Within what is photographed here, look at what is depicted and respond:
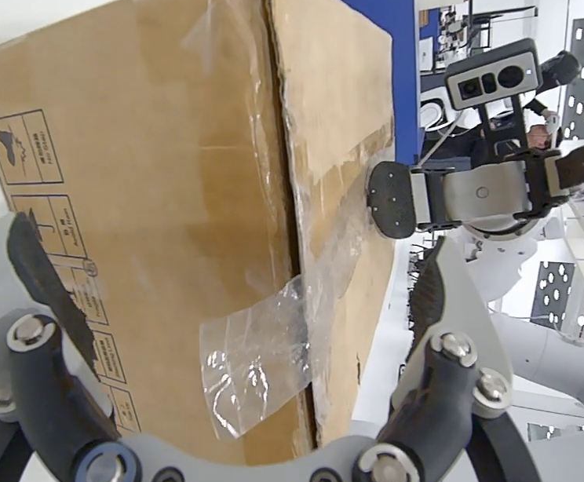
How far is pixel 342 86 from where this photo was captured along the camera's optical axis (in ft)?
0.613

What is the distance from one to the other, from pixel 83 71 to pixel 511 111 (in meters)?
0.338

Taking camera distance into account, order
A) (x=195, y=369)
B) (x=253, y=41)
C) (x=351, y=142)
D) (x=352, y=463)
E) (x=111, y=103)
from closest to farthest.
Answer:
(x=352, y=463)
(x=253, y=41)
(x=111, y=103)
(x=195, y=369)
(x=351, y=142)

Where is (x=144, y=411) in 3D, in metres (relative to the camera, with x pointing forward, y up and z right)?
(0.205, -0.097, -0.082)

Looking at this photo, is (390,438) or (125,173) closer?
(390,438)

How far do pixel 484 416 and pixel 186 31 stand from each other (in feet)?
0.426

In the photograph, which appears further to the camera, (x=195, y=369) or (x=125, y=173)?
(x=195, y=369)

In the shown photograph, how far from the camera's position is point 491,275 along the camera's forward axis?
442 millimetres

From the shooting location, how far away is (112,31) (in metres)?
0.120

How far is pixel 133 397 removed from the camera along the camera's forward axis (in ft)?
0.672

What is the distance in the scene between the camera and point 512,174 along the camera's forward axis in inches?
11.30

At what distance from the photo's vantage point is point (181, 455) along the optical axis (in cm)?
6.3

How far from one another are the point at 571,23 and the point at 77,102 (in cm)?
827.9

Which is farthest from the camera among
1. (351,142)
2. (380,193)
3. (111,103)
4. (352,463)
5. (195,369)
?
(380,193)

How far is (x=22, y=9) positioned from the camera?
0.180 metres

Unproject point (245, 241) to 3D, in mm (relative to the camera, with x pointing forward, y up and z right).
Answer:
(136, 0, -17)

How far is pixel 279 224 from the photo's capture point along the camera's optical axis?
0.432ft

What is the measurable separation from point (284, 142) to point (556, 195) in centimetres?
22.9

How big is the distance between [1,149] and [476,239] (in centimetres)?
41.0

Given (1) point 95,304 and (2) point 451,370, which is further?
(1) point 95,304

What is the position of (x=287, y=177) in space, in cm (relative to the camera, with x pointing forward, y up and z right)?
(12.9, 2.2, -0.1)

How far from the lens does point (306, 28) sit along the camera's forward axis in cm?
13.1

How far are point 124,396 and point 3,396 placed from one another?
14.7cm
